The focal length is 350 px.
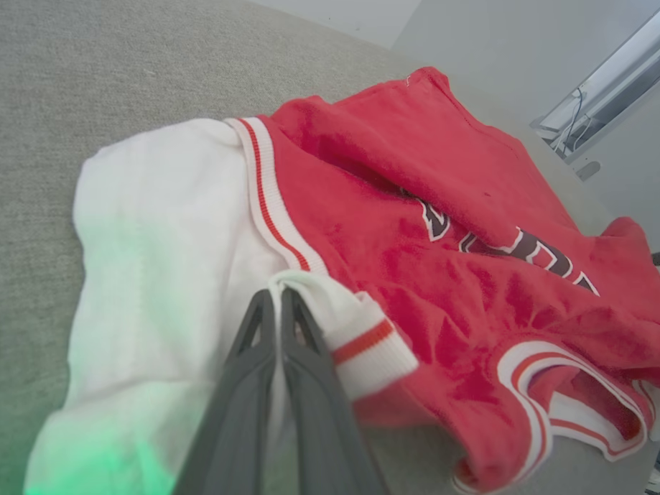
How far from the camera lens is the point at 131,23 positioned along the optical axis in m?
0.20

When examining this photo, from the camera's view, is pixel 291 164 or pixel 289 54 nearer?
pixel 291 164

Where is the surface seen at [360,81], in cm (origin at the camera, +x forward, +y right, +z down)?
(30.9, 2.6, -14.4)

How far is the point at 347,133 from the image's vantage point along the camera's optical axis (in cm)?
19.8

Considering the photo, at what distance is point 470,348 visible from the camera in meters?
0.17

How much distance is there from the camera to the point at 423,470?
0.14m

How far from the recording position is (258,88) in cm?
21.8

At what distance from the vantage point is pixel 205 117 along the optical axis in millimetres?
175

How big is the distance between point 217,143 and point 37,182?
74 mm

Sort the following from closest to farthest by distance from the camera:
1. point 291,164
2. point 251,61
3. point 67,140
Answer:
point 67,140 < point 291,164 < point 251,61

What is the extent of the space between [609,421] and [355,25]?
2.006 feet

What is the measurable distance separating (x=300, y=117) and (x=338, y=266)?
95mm

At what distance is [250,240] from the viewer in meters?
0.14

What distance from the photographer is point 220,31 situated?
247 millimetres

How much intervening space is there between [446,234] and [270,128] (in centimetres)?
11.8

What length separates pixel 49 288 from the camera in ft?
0.32

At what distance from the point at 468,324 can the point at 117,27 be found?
253mm

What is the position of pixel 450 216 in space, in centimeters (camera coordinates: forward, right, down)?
(22.1, 7.1, -1.9)

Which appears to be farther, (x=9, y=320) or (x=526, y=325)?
(x=526, y=325)

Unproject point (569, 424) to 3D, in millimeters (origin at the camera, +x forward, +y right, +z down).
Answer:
(193, 122, 91)

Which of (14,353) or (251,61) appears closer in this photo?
(14,353)

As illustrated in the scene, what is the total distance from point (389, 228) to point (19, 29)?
0.22 meters

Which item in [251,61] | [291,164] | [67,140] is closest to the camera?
[67,140]
